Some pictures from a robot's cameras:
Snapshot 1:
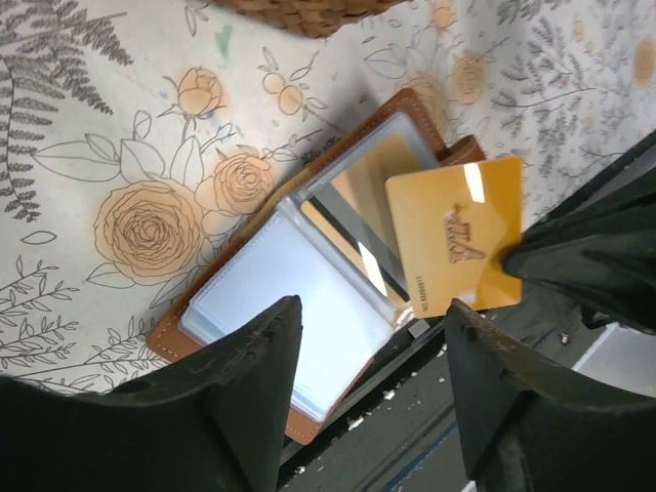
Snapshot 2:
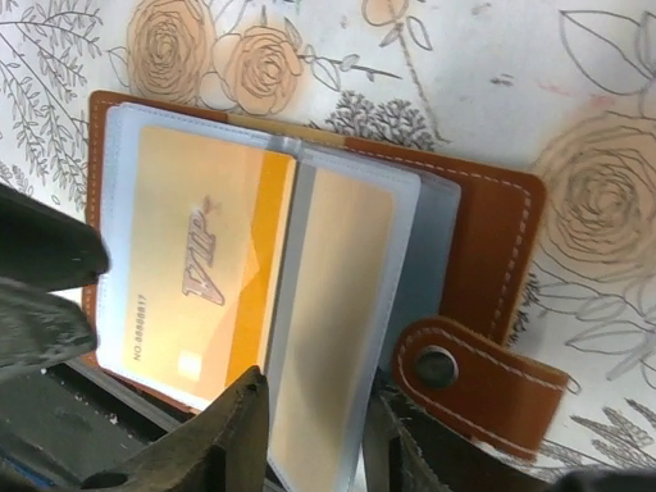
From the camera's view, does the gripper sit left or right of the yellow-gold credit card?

right

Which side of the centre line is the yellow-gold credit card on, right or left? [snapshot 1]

right

